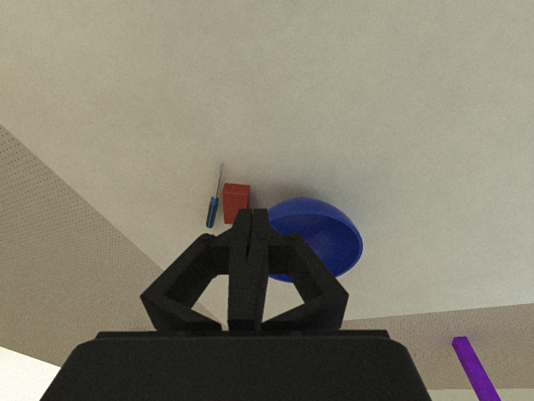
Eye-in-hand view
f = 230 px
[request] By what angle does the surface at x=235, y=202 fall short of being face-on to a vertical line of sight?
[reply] ~0 degrees
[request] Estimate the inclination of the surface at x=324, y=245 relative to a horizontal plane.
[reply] ~53 degrees
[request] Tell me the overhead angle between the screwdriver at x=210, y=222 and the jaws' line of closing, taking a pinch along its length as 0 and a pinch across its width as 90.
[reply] ~72 degrees
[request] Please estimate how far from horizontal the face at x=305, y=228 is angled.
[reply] ~0 degrees
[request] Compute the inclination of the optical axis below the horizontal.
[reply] ~50 degrees
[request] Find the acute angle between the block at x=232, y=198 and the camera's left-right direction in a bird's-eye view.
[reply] ~86 degrees
